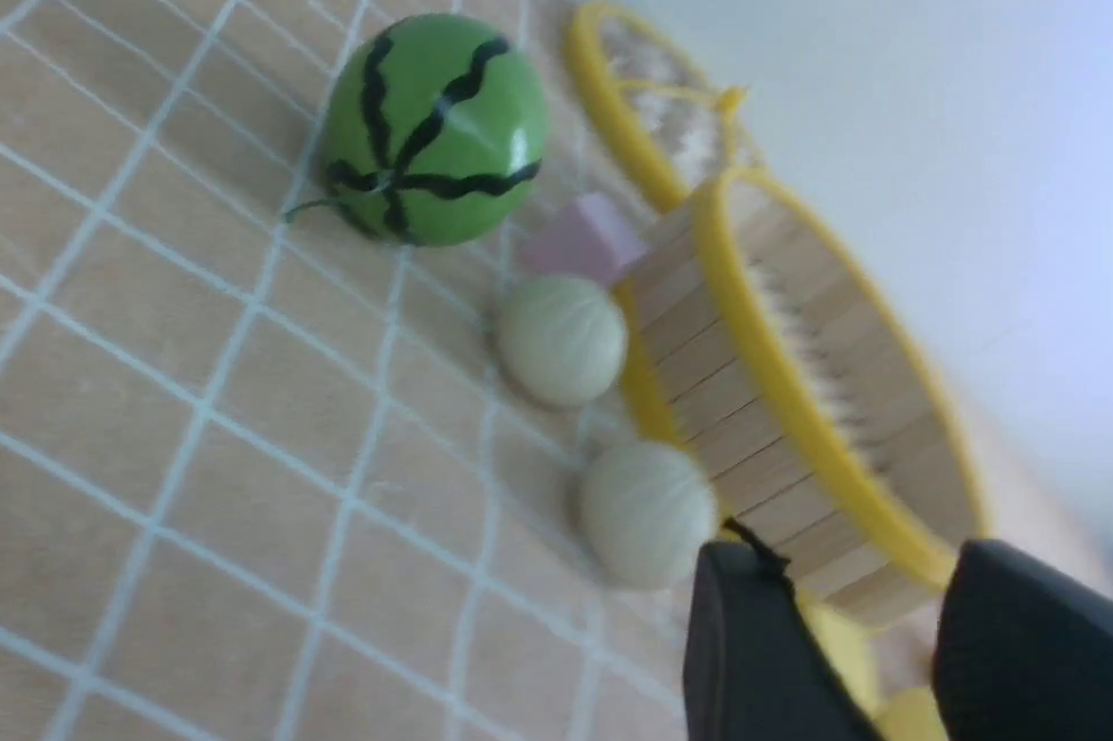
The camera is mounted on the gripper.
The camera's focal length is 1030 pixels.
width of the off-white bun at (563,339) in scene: 4.6 cm.
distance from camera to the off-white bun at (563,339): 35.9 cm.
